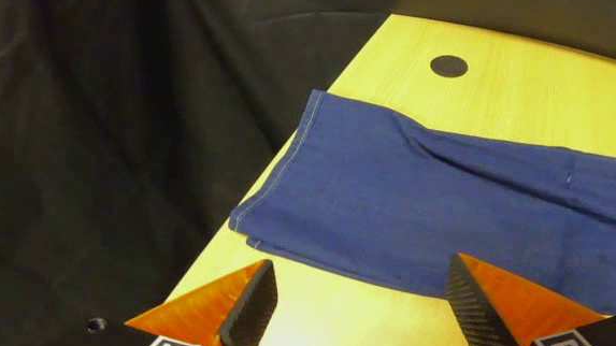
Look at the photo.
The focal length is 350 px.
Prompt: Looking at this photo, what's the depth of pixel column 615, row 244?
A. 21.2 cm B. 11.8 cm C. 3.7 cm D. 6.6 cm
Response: A

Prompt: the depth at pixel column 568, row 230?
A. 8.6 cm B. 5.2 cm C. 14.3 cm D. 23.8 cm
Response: D

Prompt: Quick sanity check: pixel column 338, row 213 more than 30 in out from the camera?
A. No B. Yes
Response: A

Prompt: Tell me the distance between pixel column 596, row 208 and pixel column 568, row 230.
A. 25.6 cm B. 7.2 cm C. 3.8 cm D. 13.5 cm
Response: C

